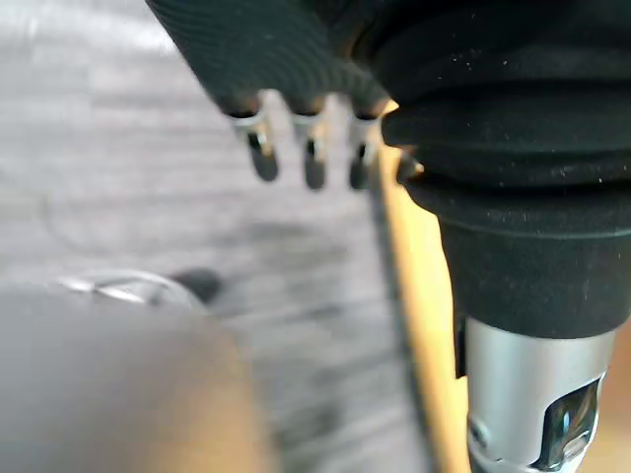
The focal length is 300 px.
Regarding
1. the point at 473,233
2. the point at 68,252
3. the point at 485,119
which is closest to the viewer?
the point at 485,119

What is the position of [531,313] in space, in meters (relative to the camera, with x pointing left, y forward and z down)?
(-0.052, 0.076, 0.017)

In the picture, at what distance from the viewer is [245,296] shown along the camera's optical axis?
548mm

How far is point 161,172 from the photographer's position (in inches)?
20.43

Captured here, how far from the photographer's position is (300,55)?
7.9 cm

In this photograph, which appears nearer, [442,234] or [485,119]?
[485,119]

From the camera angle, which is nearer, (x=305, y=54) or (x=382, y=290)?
(x=305, y=54)

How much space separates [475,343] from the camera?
0.303 feet

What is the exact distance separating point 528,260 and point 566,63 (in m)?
0.04

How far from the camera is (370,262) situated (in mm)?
626

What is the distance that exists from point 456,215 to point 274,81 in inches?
2.65

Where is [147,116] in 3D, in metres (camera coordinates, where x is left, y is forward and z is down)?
(0.306, 0.516, -0.224)

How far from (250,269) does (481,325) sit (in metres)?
0.50

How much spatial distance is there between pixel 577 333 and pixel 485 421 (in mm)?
59

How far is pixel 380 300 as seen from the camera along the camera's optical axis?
0.63 m

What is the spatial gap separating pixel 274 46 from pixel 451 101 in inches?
1.88

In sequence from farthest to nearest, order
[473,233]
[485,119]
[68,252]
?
[68,252] → [473,233] → [485,119]

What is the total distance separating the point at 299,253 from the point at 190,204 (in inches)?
8.41

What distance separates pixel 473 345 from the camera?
0.09 m

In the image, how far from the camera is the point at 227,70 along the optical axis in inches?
3.43

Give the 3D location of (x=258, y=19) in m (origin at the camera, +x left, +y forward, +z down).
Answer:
(0.015, 0.070, -0.053)

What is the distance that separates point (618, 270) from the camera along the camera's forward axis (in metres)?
0.06
